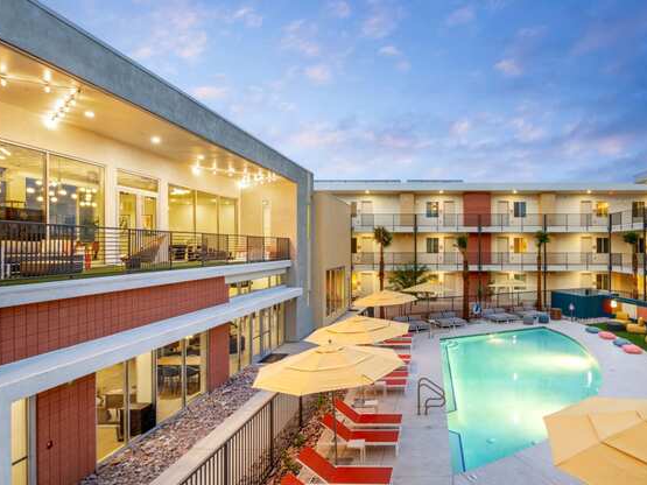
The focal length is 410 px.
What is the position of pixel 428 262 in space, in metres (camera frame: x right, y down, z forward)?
(8.59, 1.67, 32.76)

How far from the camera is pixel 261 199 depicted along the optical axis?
66.1 ft

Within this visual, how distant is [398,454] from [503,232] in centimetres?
2738

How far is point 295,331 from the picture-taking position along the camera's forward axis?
19483 mm

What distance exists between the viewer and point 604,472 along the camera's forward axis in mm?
4316

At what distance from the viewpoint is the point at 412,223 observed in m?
32.4

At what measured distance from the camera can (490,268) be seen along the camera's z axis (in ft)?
102

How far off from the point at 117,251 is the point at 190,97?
495cm

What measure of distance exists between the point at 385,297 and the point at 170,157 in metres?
10.4

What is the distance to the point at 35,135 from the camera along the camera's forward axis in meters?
10.3

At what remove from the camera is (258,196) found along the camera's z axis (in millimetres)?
20253

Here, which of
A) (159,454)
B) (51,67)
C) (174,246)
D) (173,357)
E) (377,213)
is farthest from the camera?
(377,213)

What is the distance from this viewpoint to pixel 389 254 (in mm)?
33447

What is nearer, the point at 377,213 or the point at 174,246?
the point at 174,246

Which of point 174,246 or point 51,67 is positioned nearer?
point 51,67

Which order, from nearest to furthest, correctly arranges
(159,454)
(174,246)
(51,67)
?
(51,67), (159,454), (174,246)

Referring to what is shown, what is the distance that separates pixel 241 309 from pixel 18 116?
306 inches

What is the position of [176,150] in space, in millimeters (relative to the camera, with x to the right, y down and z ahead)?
(-4887, -3056, 13839)

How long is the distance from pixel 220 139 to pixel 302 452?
9501 millimetres

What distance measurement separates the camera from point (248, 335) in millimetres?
15933

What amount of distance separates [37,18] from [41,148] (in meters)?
4.40

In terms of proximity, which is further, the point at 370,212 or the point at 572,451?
the point at 370,212

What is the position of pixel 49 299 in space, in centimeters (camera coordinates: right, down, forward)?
(-479, 99, 738)
